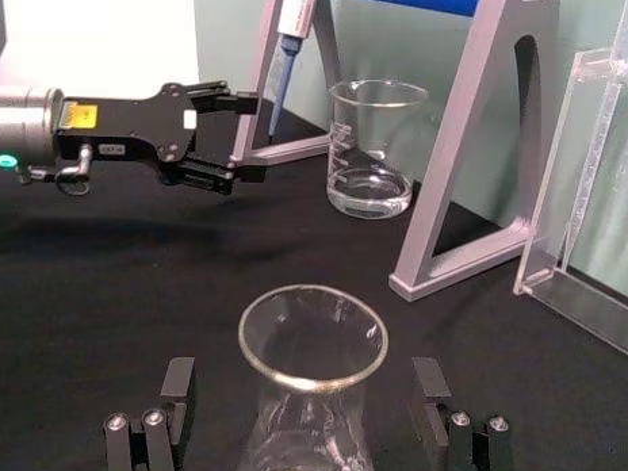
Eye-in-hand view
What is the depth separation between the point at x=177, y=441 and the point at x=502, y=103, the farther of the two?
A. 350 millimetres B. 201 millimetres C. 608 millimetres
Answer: A
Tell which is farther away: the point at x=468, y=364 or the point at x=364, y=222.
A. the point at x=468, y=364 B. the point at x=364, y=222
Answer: B
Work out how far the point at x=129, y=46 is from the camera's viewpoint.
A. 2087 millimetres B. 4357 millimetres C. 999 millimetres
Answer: C
